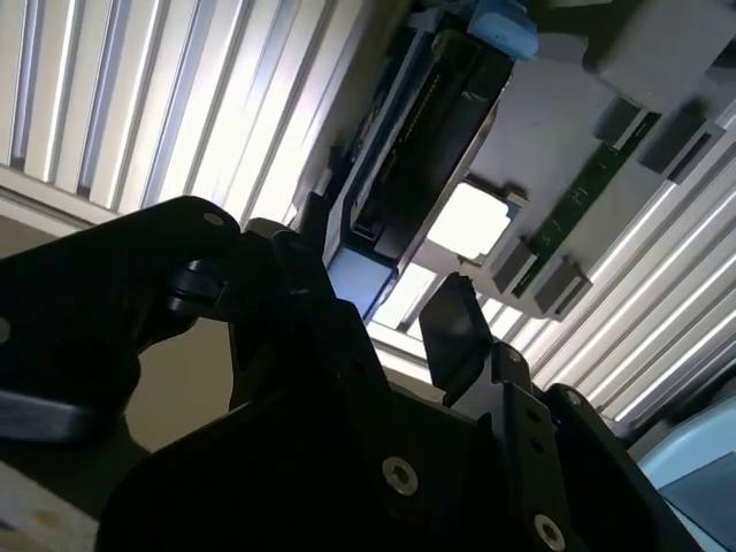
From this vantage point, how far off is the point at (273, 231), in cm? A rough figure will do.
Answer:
11 cm
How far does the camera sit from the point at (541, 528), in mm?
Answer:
65 mm
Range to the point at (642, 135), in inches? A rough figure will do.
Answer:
10 in
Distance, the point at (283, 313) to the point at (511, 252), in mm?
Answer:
244 mm
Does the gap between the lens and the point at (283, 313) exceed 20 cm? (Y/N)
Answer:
N
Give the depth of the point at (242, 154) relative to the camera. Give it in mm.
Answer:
283 mm
